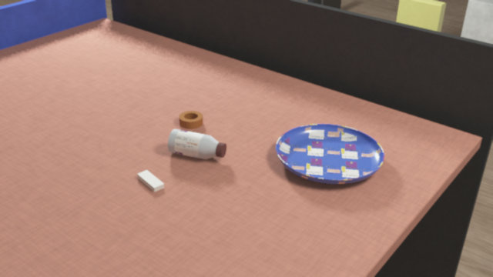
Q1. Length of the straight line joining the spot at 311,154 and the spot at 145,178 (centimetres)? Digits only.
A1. 34.3

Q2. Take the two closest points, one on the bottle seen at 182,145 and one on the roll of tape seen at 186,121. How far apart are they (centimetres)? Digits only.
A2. 7.3

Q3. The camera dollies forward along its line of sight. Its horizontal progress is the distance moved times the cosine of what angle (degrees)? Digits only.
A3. 30

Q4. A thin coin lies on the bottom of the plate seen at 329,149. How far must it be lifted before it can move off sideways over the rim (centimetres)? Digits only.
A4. 2.1

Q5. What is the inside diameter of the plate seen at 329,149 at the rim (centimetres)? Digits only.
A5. 21.6

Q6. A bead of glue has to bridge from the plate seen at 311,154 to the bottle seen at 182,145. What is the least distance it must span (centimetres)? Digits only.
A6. 10.1

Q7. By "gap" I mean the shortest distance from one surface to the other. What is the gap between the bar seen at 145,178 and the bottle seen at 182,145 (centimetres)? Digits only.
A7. 7.4

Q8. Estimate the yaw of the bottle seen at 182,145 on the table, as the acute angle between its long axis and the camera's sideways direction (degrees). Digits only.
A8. 19

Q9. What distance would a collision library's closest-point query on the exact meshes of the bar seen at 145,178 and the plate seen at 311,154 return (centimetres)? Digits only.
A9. 23.3

